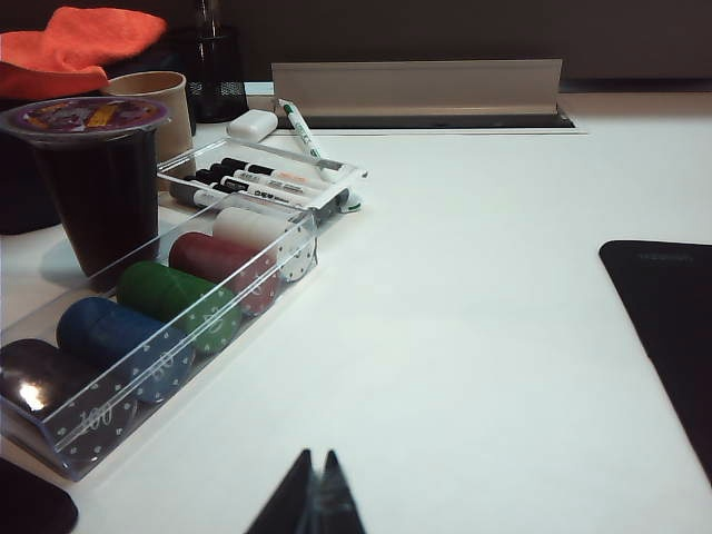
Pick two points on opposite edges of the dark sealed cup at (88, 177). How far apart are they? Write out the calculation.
True size: about 11.5 cm
Edges: (84, 98), (94, 275)
Apparent size = sqrt((94 - 84)^2 + (275 - 98)^2) = 177 px
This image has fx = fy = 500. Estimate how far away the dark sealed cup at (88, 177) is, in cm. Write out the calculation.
Distance from the camera = focal length * true size / apparent size = 500 * 11.5 / 177 = 32.5 cm
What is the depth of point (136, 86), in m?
0.460
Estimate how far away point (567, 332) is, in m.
0.307
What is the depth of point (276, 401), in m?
0.267
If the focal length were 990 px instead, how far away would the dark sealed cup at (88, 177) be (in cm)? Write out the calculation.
Distance from the camera = focal length * true size / apparent size = 990 * 11.5 / 177 = 64.3 cm
